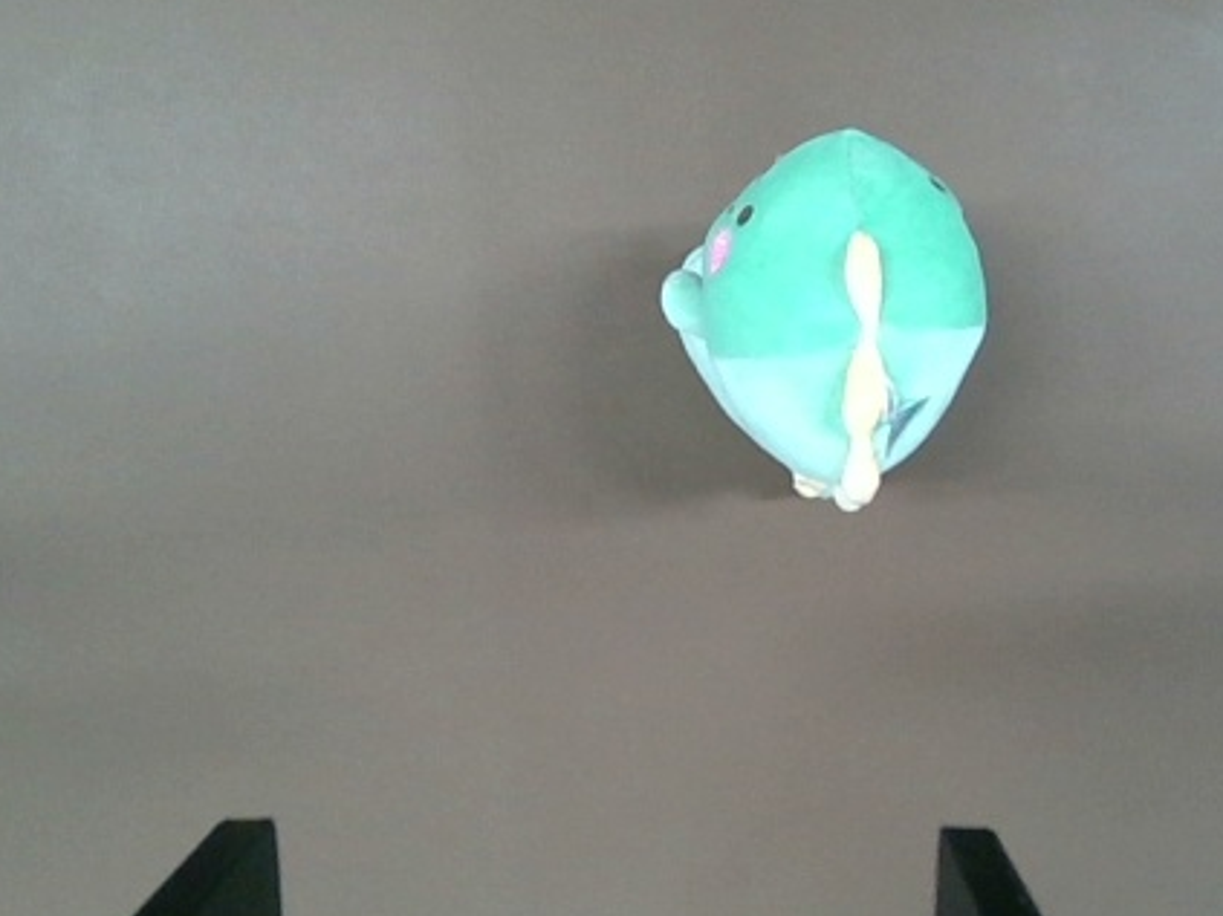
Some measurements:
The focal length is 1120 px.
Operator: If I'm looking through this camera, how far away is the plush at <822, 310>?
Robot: It's 37.5 centimeters away.
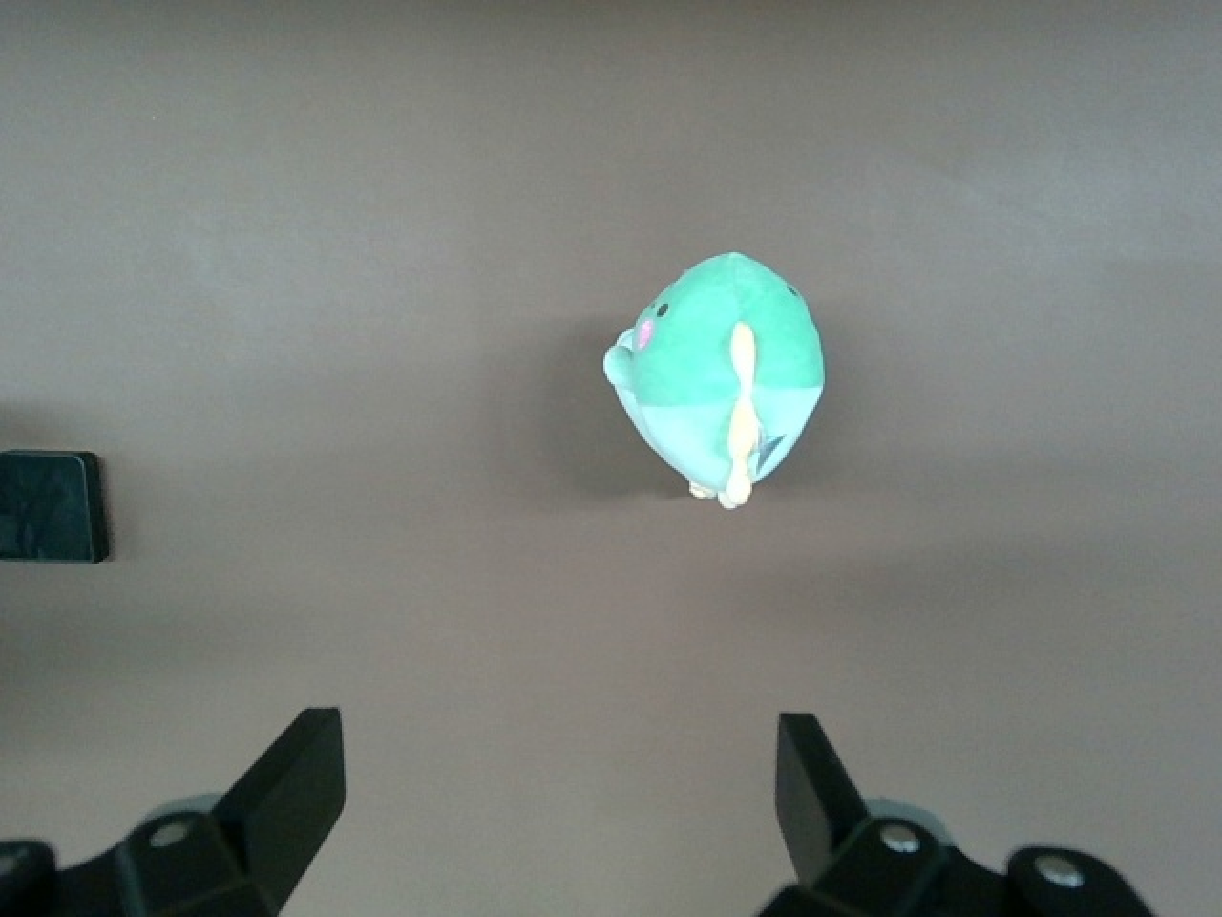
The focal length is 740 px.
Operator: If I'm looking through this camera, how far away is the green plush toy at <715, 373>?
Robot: It's 36.7 centimeters away.
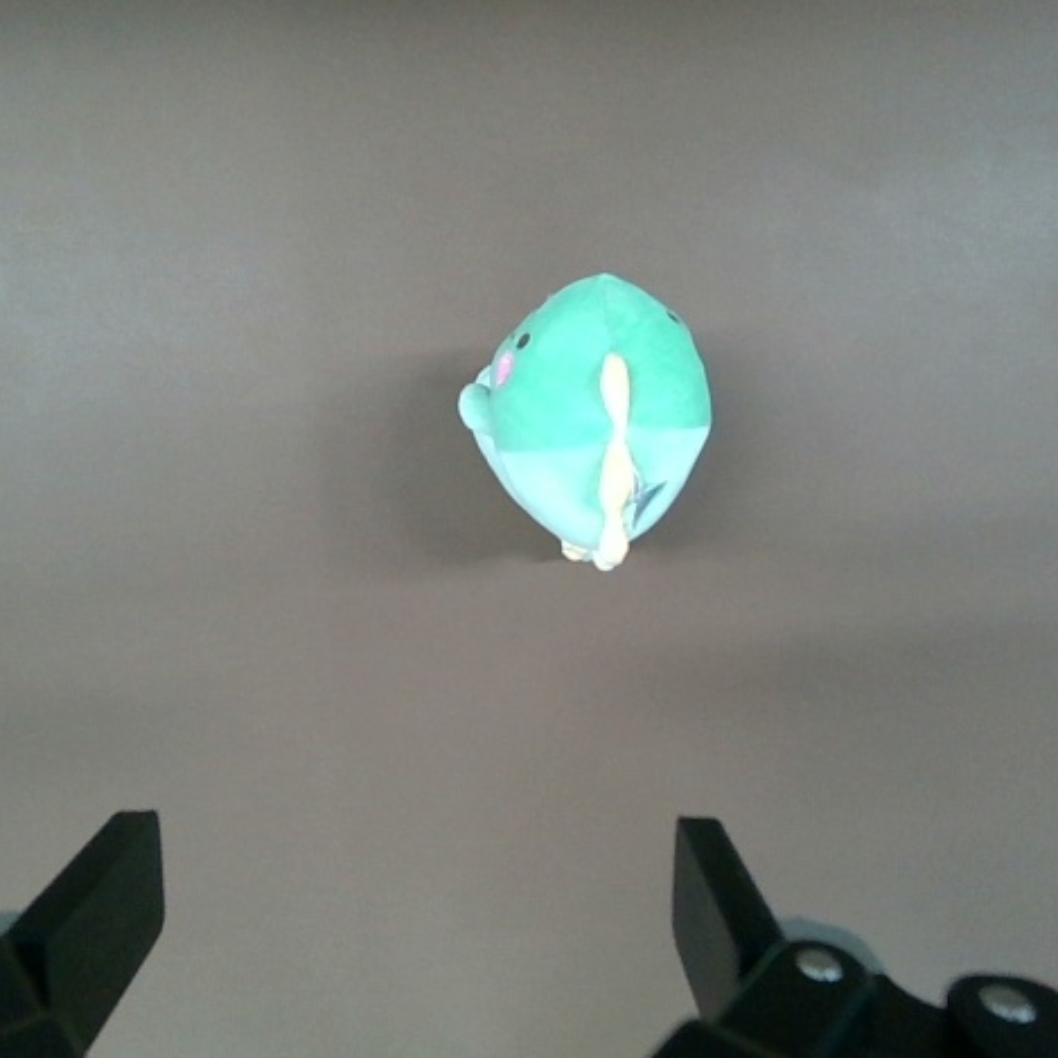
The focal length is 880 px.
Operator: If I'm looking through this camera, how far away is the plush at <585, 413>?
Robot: It's 37.7 centimeters away.
